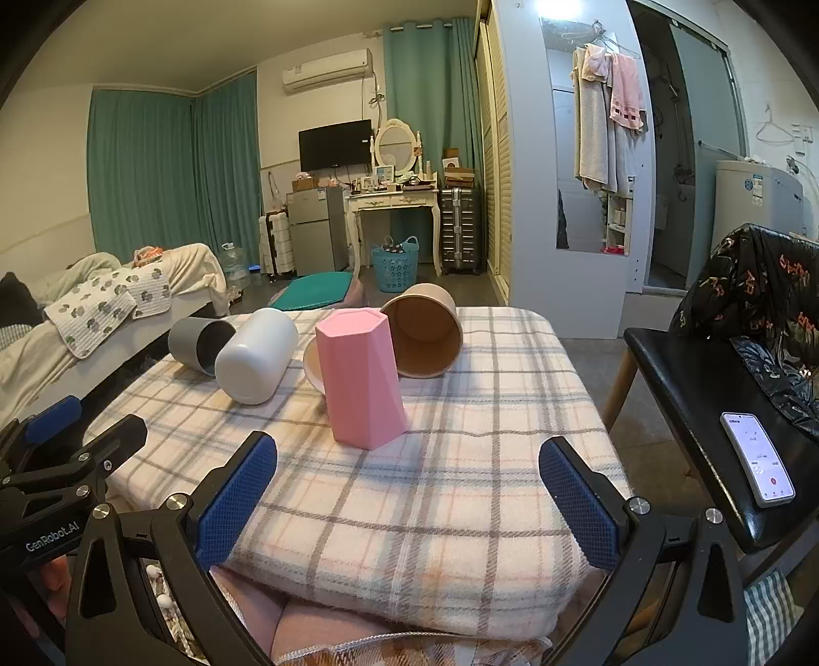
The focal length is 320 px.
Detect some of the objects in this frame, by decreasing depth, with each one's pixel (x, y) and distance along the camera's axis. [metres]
gray mini fridge: [317, 231], 2.579 m
black television: [347, 143], 2.451 m
white vanity table: [395, 145], 2.390 m
black suitcase: [461, 240], 2.384 m
blue plastic basket: [395, 273], 2.108 m
green stool: [335, 289], 0.776 m
brown paper cup: [426, 331], 0.381 m
gray cup: [196, 343], 0.309 m
brown paper cup: [311, 367], 0.284 m
white cylindrical container: [250, 368], 0.268 m
pink geometric vase: [365, 410], 0.223 m

